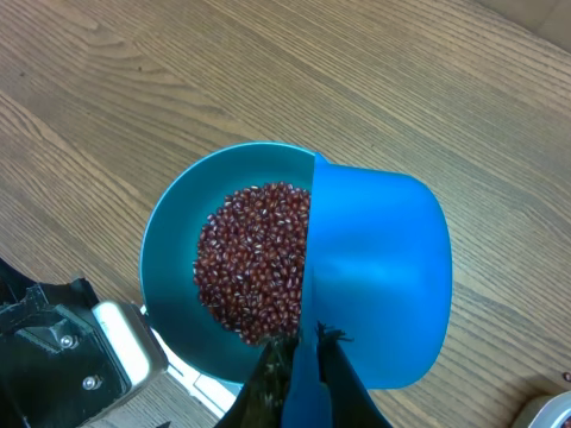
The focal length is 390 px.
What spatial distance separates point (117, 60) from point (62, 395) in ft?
1.227

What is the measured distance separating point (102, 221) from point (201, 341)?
0.184 meters

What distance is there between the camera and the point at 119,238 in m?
0.393

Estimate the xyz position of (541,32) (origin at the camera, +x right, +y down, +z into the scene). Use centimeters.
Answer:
(26.3, -18.6, 37.3)

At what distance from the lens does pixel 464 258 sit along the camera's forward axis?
345 millimetres

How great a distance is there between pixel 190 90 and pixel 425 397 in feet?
1.233

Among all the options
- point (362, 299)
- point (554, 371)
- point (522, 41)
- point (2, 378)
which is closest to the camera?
point (362, 299)

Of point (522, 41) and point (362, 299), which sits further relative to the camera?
point (522, 41)

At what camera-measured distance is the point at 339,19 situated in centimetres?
41.0

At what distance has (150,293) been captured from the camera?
27.9cm

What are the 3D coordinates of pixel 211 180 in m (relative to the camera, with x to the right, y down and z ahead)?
(-0.057, -0.027, 0.306)

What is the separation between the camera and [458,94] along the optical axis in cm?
37.6

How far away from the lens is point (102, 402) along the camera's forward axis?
167mm

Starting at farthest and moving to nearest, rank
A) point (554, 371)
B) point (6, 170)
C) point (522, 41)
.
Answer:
point (6, 170)
point (522, 41)
point (554, 371)

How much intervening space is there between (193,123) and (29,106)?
18.7 cm

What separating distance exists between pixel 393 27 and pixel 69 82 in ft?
1.168

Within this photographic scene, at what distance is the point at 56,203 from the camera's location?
0.410 meters

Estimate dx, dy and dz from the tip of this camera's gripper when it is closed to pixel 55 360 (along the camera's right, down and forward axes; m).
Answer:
(-0.104, 0.028, 0.076)

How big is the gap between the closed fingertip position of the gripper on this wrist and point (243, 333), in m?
0.228

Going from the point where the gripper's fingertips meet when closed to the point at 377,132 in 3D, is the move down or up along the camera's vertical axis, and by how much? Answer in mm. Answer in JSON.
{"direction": "up", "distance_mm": 116}

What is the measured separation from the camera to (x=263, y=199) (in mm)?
324

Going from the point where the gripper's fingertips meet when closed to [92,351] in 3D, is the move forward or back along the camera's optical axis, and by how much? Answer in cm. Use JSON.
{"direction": "forward", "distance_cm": 7.6}

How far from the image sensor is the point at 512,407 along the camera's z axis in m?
0.316

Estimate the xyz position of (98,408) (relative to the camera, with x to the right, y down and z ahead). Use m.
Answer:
(-0.078, 0.081, 0.166)

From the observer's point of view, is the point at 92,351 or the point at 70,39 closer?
the point at 92,351

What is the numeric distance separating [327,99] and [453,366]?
0.281 m
